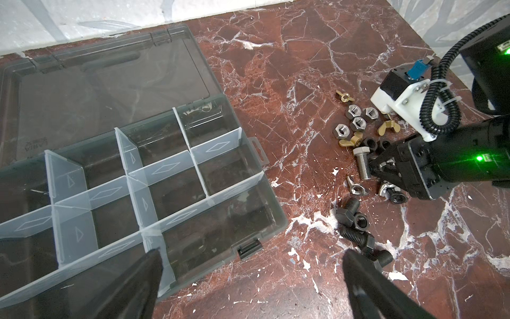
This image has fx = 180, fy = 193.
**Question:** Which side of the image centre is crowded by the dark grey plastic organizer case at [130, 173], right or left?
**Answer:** Left.

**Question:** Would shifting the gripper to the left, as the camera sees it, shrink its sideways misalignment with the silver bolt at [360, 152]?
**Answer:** No.

